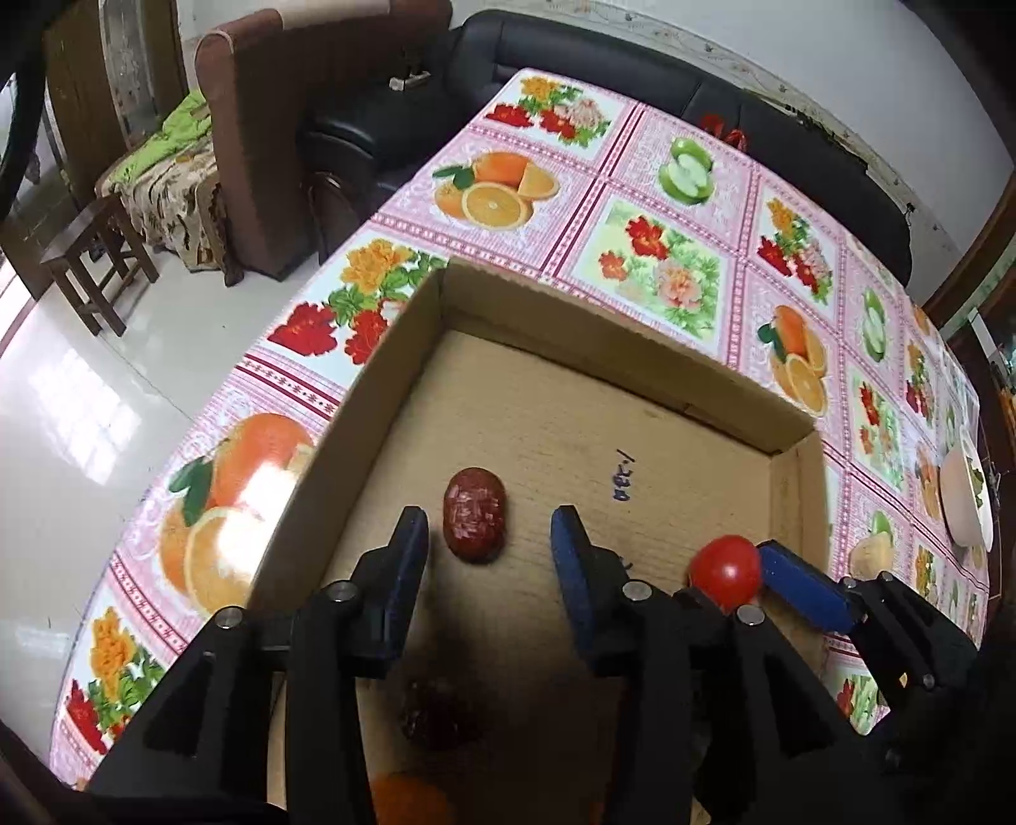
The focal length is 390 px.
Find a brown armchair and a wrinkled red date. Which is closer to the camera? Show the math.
Brown armchair: at (286, 127), depth ≈ 75.9 cm
Wrinkled red date: at (475, 523), depth ≈ 12.4 cm
Depths: 12.4 < 75.9
Closer: wrinkled red date
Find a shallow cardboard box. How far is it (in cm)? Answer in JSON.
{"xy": [380, 394], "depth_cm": 13.9}
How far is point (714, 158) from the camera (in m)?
0.25
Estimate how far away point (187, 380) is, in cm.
98.2
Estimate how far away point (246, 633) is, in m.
0.06
